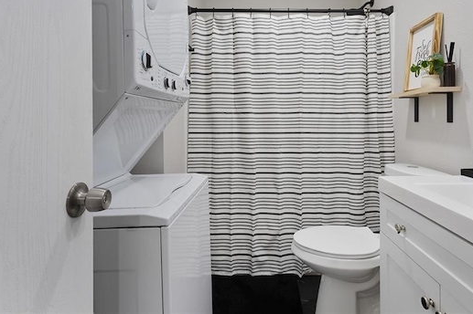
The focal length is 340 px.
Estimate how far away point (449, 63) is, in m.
1.71
